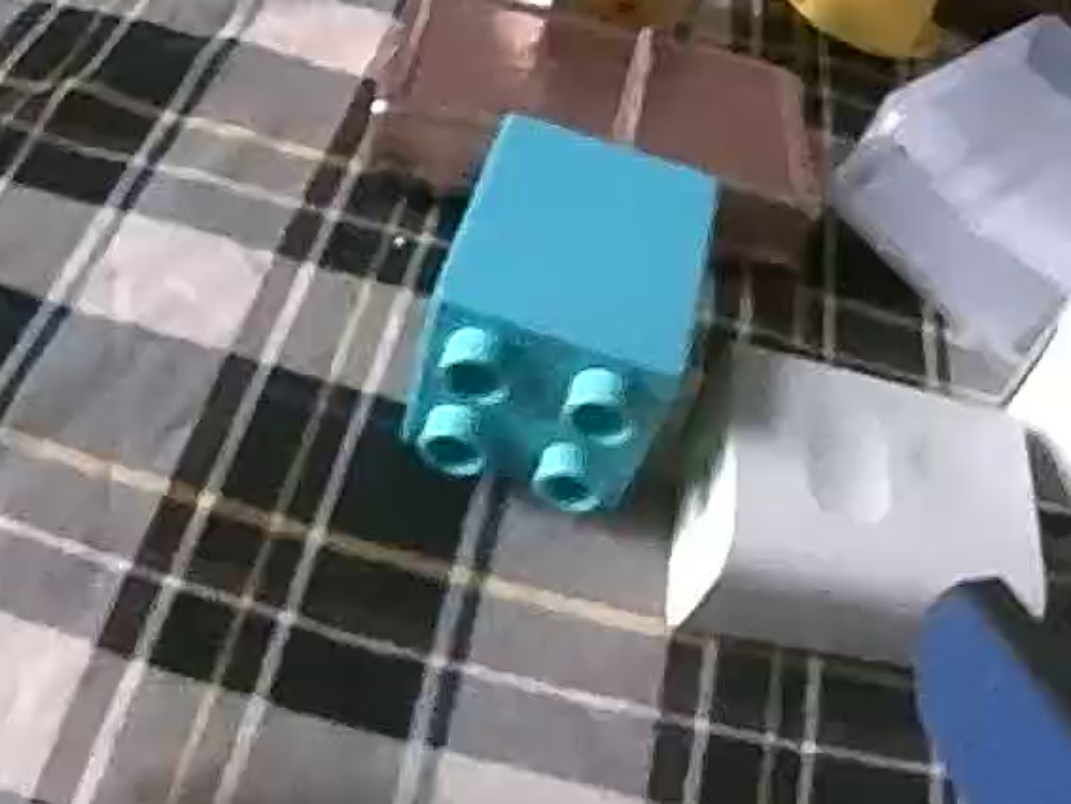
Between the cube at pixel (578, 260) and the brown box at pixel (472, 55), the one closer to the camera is the cube.
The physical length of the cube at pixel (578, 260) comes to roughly 0.047 metres.
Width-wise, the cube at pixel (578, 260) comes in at 0.032 metres.
